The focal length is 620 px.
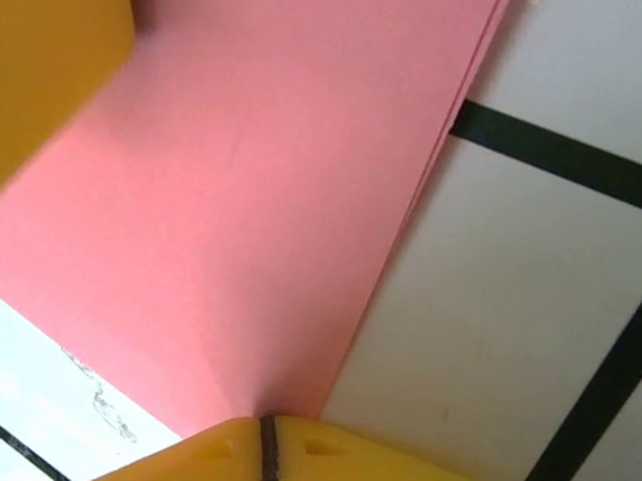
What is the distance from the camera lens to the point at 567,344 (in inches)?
2.73

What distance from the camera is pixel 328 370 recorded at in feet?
0.277

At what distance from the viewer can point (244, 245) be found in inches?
3.25

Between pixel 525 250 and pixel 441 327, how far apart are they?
0.046ft

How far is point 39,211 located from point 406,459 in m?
0.068

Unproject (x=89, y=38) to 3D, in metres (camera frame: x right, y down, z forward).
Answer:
(-0.026, -0.023, 0.066)

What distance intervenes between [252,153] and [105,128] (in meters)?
0.024

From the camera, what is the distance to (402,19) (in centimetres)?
6.3

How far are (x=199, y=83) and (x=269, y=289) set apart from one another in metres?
0.029

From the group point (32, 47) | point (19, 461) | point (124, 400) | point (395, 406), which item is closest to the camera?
point (32, 47)

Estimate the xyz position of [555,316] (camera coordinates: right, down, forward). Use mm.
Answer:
(25, 8, 69)

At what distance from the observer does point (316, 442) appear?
81 millimetres

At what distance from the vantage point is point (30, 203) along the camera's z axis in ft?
0.323

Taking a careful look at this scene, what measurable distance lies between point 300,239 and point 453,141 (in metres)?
0.023

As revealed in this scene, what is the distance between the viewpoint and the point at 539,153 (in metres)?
0.063

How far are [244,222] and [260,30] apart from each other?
0.025 m

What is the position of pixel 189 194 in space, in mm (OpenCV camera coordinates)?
(-18, -6, 83)

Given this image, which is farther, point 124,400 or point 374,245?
point 124,400

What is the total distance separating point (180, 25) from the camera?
7.4cm

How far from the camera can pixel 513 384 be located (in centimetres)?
7.4

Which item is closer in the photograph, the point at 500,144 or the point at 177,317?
the point at 500,144

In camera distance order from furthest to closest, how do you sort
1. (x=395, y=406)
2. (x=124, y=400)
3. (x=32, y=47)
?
(x=124, y=400) → (x=395, y=406) → (x=32, y=47)

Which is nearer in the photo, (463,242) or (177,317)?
(463,242)
